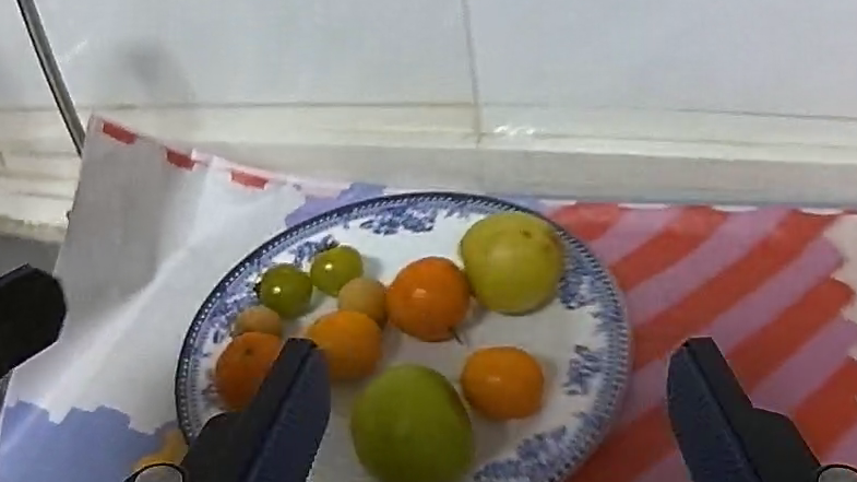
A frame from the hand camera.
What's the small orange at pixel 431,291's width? ~0.036 m.
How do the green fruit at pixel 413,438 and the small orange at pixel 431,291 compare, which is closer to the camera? The green fruit.
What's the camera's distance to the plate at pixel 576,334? ~0.304 m.
